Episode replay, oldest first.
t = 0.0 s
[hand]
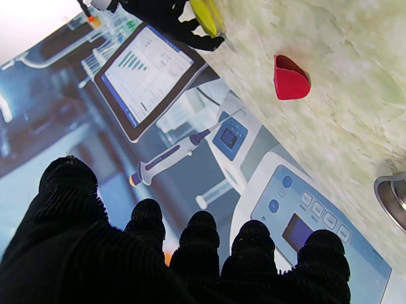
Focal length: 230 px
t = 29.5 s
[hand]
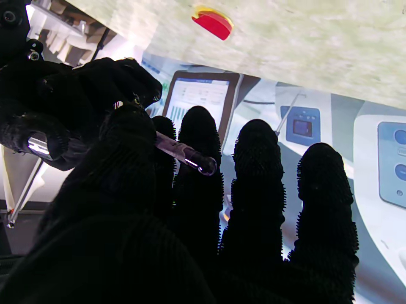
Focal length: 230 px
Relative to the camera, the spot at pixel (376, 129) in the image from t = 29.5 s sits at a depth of 52.5 centimetres.
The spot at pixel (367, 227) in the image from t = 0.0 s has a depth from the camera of 47.0 centimetres.
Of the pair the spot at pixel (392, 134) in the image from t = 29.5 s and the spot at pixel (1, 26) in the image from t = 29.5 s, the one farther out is the spot at pixel (392, 134) in the image from t = 29.5 s.
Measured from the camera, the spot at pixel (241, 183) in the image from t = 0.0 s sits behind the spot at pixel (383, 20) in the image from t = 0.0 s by 49.3 centimetres.
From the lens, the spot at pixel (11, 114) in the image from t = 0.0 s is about 91.5 centimetres away.
